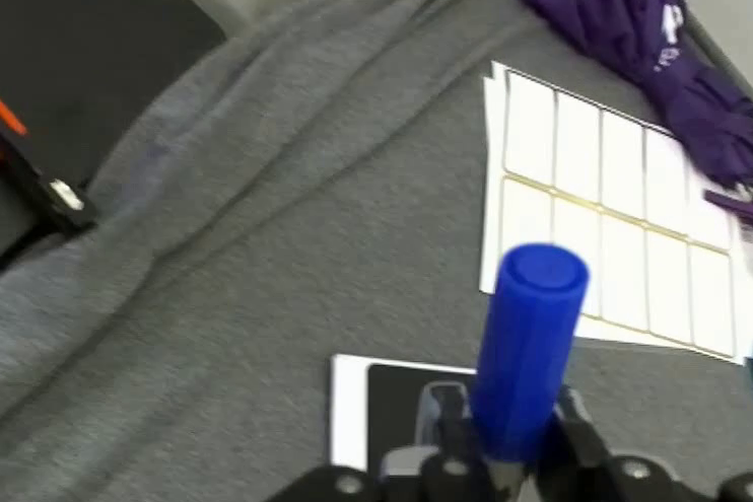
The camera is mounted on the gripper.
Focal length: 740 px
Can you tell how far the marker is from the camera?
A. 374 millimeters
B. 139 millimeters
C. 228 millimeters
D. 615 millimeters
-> B
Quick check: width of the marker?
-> 17 millimeters
